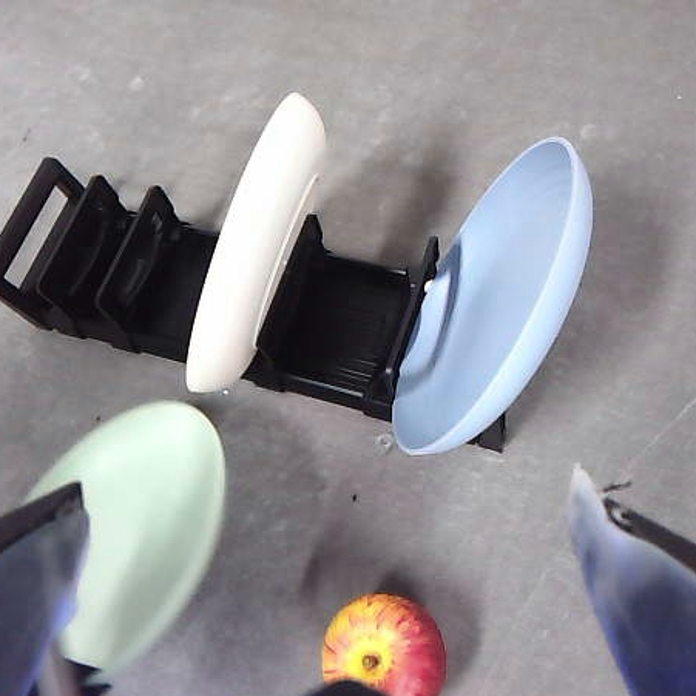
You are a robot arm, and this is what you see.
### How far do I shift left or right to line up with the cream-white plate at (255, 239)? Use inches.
My estimate is 1.6 inches to the left.

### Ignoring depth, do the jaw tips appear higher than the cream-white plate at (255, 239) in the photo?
No.

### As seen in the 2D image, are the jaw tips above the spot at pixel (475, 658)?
Yes.

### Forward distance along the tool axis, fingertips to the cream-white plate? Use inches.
9.7 inches along the approach axis.

